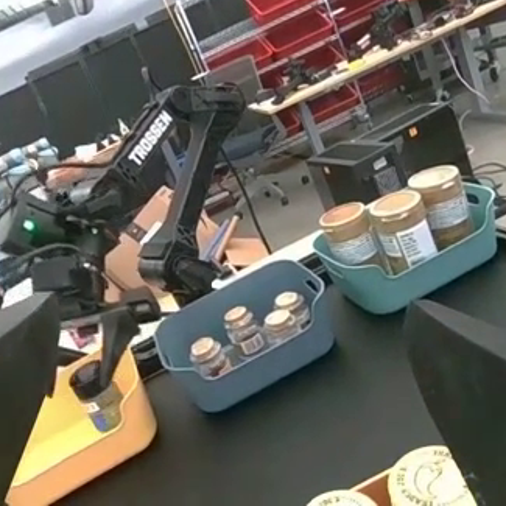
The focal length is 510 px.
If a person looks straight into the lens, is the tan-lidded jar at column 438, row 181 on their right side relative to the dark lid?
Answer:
no
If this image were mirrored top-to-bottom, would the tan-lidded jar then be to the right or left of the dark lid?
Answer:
right
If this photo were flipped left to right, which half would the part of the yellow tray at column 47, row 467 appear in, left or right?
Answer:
right
